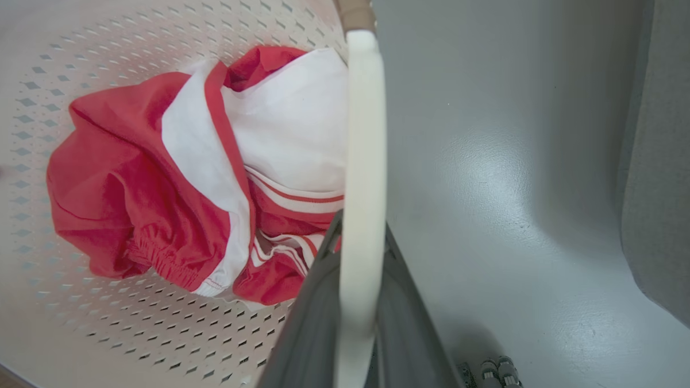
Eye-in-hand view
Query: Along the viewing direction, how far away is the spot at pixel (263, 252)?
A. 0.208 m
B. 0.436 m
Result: A
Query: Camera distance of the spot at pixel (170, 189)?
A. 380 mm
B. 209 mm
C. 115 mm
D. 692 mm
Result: B
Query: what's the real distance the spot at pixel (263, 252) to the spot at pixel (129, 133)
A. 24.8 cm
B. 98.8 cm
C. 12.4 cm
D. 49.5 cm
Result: C
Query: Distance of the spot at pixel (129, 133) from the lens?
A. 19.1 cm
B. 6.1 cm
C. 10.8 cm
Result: A
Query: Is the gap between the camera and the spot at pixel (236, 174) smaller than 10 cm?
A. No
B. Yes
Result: A
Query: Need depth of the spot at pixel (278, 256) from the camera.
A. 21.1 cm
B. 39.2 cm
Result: A
